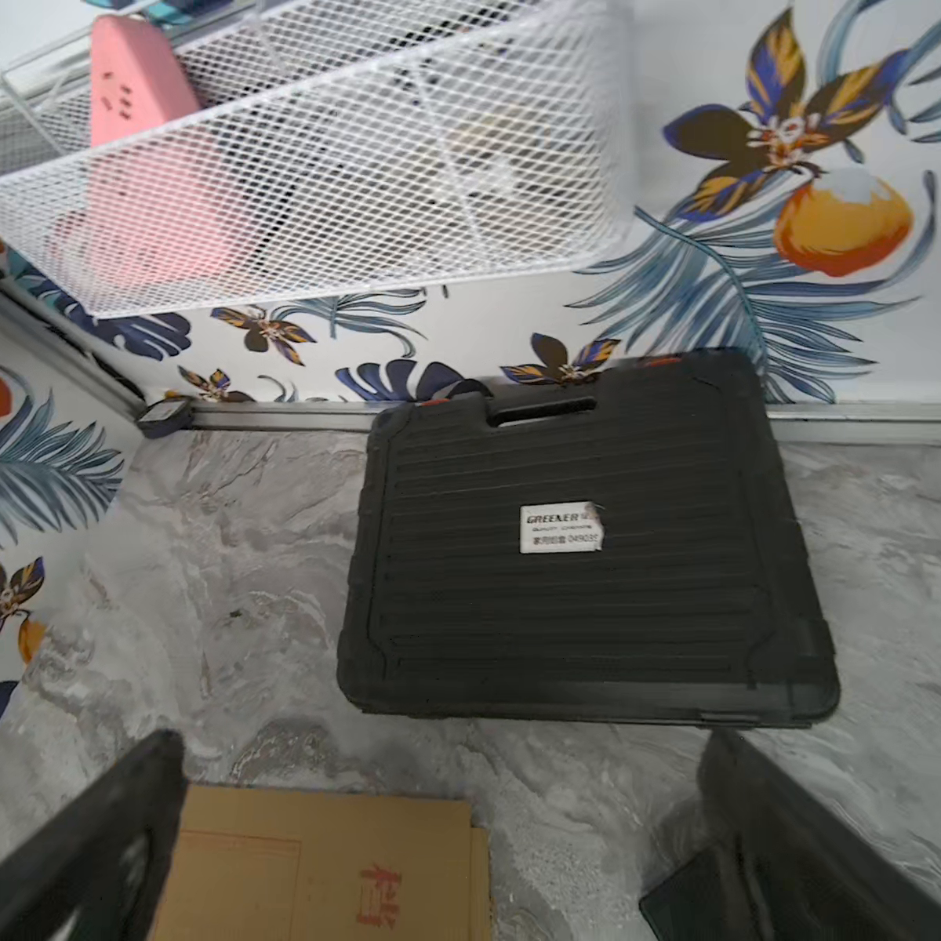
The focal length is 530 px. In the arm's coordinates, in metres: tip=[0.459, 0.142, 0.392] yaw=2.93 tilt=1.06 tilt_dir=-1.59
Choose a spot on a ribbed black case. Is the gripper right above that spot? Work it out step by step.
Ribbed black case: at (587, 554)
Where the gripper would land: (606, 808)
Error right in the picture ≈ 0.015 m (as if seen from straight overhead; perspective puts the point's pixel left of the landing spot)
Error up in the picture ≈ 0.163 m
Picture right, in the arm's axes = (cos(yaw), sin(yaw)) = (cos(2.93), sin(2.93)) = (-0.978, 0.210)
Picture up, in the arm's axes = (-sin(yaw), cos(yaw)) = (-0.210, -0.978)
Move = error right · picture right + error up · picture up = 0.015 · (-0.978, 0.210) + 0.163 · (-0.210, -0.978) = (-0.049, -0.156) m
New position = tip + move = (0.459, 0.142) + (-0.049, -0.156) = (0.410, -0.014) m
Distance to move = √((-0.049)² + (-0.156)²) = 0.164 m
Lined up (within 0.02 m)? 0.164 ≥ 0.02, so no
